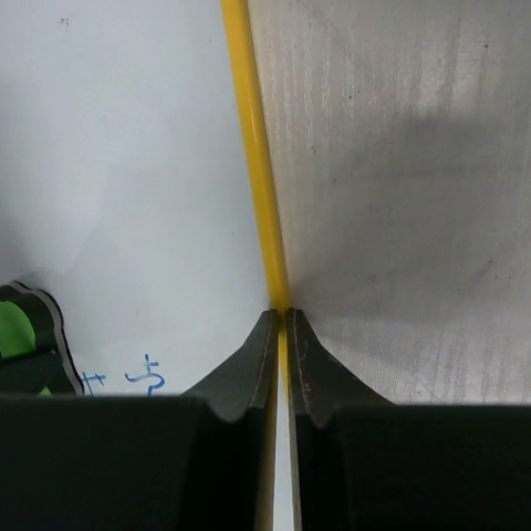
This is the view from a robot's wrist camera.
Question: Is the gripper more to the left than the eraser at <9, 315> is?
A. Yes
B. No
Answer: B

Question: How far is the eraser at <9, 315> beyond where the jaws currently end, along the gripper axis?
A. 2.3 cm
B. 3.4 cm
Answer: B

